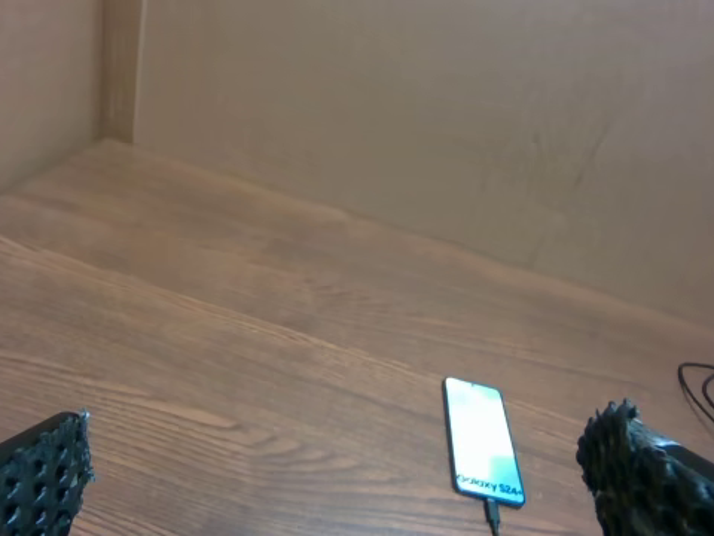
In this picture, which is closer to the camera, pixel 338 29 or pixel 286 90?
pixel 338 29

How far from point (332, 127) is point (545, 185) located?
15.42 inches

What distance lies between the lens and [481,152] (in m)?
0.863

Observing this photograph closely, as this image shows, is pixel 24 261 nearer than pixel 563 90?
Yes

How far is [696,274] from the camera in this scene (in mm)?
929

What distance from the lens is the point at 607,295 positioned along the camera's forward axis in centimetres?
95.8

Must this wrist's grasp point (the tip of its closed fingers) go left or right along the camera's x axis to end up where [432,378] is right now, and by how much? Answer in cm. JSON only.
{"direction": "right", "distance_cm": 10.3}

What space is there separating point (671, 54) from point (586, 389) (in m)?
0.522

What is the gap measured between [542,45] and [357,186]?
1.234 ft

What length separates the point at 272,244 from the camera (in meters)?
0.771

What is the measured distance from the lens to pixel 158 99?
875mm

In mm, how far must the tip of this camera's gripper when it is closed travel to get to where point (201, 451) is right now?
408

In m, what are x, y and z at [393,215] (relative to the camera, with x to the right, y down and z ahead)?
(0.068, -0.102, 0.938)

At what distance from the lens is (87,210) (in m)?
0.703

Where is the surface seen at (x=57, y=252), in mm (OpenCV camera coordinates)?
(-398, -21, 612)

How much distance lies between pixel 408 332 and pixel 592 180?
0.452 meters

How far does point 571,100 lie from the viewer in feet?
2.649

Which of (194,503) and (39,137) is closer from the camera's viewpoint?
(194,503)

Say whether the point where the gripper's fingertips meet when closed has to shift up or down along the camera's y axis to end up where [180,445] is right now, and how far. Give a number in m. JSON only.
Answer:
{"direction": "down", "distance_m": 0.136}

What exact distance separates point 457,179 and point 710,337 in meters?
0.553

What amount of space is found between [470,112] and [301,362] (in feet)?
1.713

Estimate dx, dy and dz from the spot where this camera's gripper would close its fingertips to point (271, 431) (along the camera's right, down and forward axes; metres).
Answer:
(-0.081, 0.134, 0.397)

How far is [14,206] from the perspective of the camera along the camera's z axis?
0.663 meters

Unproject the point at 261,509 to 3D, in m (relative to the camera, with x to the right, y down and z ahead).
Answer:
(-0.086, 0.216, 0.424)

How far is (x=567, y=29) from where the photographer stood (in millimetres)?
759

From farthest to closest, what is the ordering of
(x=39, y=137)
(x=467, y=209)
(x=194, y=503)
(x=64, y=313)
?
(x=467, y=209) → (x=39, y=137) → (x=64, y=313) → (x=194, y=503)

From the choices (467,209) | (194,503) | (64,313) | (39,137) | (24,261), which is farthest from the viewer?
(467,209)
